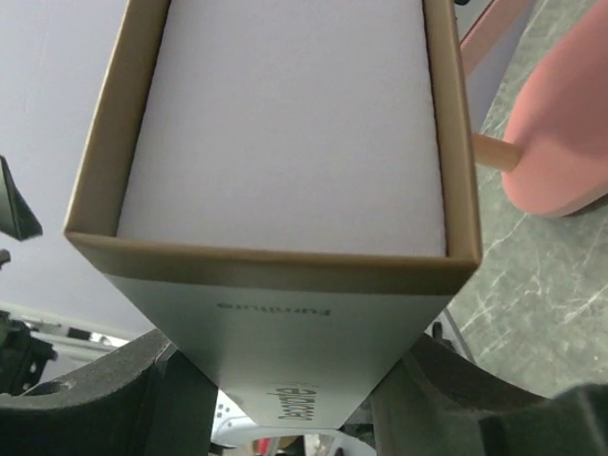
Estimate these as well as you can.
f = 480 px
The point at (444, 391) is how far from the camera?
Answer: 7.0 cm.
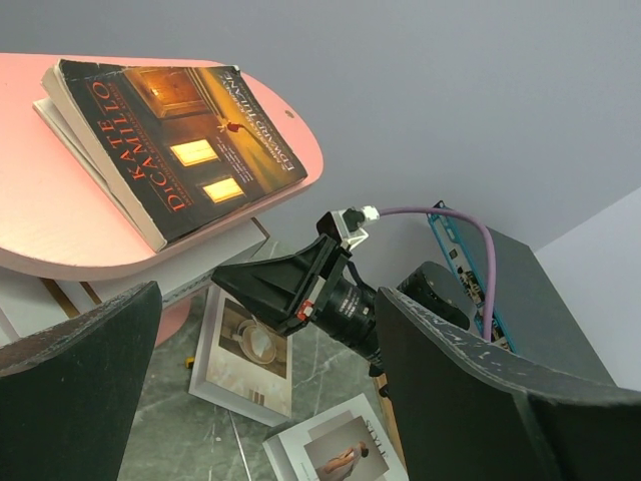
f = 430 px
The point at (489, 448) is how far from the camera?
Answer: 7.0 cm.
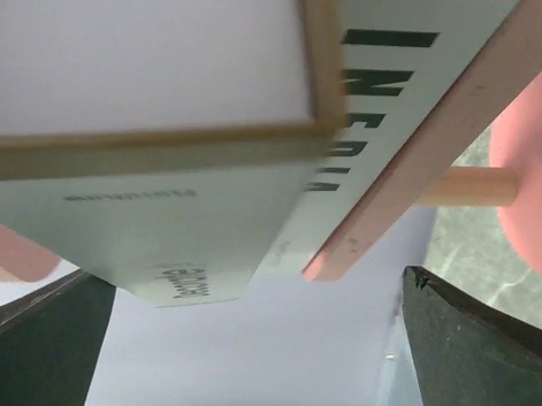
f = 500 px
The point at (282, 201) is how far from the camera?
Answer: 7.5 cm.
